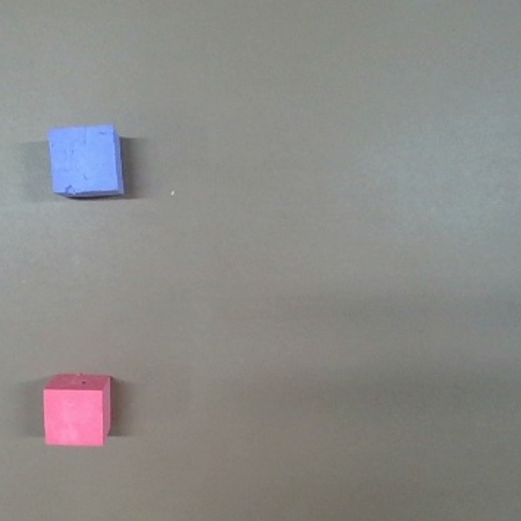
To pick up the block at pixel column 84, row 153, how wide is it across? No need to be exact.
Roughly 6 centimetres
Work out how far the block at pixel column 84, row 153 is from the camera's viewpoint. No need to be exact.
Roughly 53 centimetres
